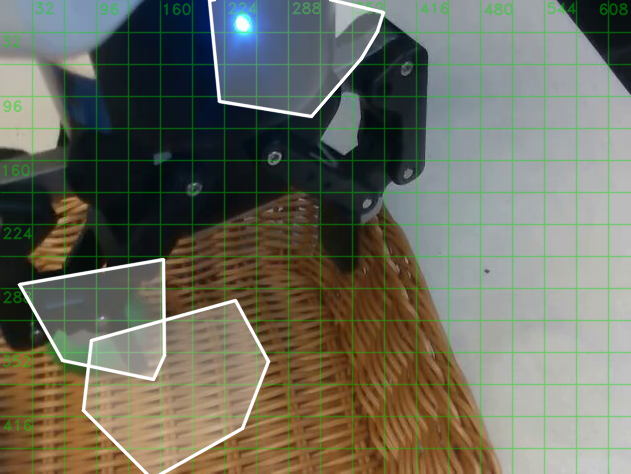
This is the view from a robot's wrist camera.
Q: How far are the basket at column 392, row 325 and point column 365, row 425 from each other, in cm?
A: 4.9 cm
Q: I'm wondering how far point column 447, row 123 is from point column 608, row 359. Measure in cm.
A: 17.6 cm
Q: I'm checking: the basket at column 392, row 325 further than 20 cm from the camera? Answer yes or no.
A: yes
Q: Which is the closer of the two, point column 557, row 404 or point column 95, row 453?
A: point column 95, row 453
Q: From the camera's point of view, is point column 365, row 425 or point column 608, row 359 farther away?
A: point column 608, row 359
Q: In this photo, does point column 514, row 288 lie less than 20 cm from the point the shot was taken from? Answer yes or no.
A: no
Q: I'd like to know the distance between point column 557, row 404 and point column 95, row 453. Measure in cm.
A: 21.6 cm
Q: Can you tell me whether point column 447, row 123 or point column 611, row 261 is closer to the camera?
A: point column 611, row 261
